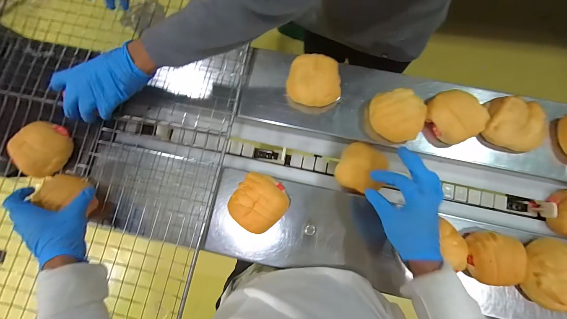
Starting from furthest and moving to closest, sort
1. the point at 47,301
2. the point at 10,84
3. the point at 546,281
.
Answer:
the point at 10,84, the point at 546,281, the point at 47,301

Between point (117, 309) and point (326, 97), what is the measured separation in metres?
0.518

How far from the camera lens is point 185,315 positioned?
0.605 m

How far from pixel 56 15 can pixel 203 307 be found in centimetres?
72.2

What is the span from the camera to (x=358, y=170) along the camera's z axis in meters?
0.456

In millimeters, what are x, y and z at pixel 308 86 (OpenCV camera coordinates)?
(46, -132, 459)

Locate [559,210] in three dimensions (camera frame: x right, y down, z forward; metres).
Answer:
(0.512, 0.094, 0.470)

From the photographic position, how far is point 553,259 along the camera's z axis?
1.316ft

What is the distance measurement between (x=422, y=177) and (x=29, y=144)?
659mm

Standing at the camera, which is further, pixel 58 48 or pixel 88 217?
pixel 58 48

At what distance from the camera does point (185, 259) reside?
43.8 centimetres

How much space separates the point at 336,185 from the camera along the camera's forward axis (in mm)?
480

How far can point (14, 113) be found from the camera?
506 millimetres

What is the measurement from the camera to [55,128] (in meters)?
0.476

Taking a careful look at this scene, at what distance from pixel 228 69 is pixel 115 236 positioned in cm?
38.1

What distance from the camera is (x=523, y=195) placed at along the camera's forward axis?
507 mm

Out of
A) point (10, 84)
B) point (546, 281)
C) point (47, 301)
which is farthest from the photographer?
point (10, 84)

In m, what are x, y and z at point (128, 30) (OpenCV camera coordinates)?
(-0.315, -0.261, 0.516)

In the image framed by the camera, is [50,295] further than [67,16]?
No

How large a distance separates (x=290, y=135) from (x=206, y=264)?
15.65 inches

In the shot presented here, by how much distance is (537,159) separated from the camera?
1.544ft

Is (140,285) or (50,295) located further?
(140,285)

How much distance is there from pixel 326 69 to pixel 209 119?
0.785 ft
